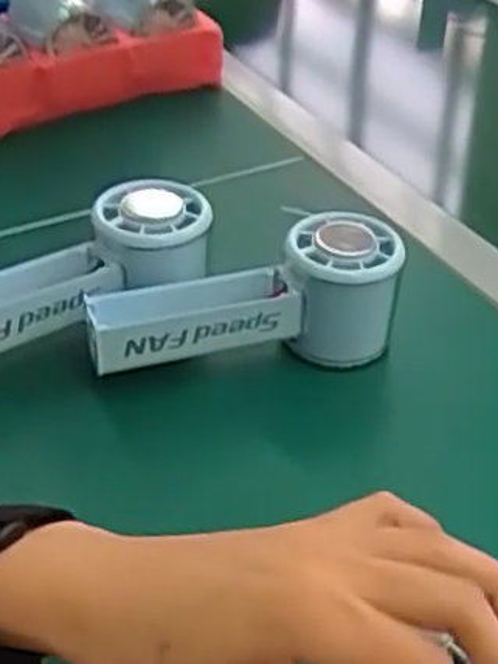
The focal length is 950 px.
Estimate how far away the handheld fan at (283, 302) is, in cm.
46.0
